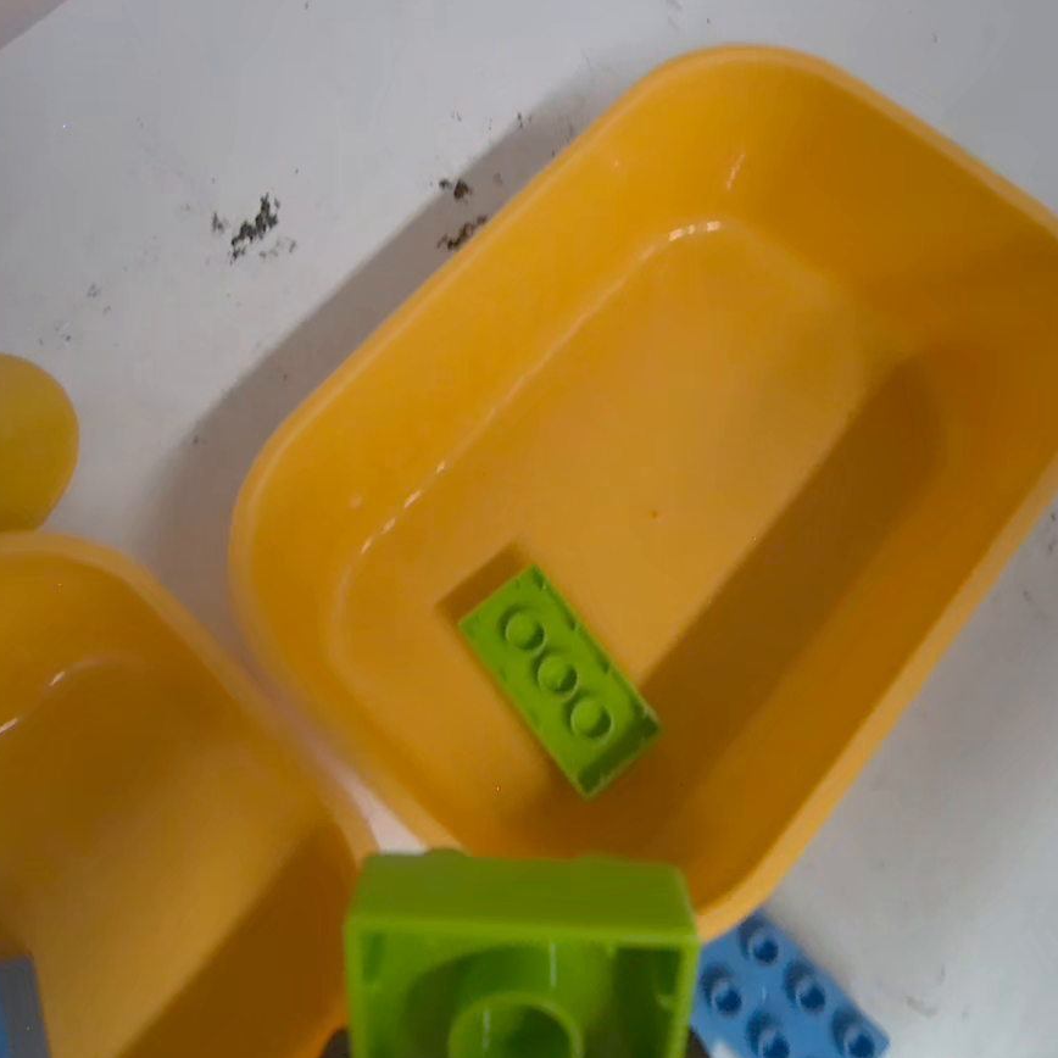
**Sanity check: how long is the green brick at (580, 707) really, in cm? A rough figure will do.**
~6 centimeters.

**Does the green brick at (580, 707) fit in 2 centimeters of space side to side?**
Nope.

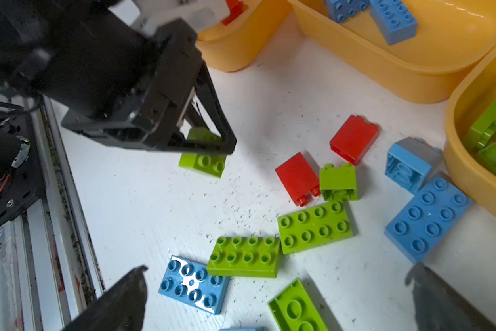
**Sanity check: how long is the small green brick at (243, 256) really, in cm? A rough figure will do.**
~6 centimeters.

